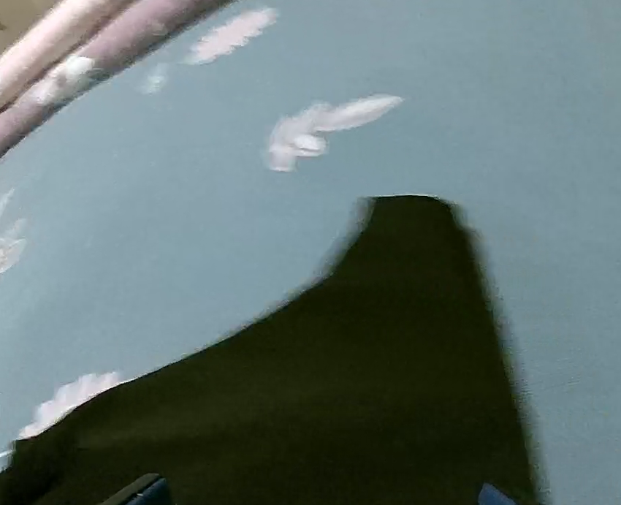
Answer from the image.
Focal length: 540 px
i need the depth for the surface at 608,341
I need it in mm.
I'd estimate 202 millimetres.
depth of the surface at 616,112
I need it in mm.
282 millimetres or so.
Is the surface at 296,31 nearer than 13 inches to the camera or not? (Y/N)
N
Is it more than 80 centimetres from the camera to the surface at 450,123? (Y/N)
N
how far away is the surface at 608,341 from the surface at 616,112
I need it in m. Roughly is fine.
It's about 0.16 metres.
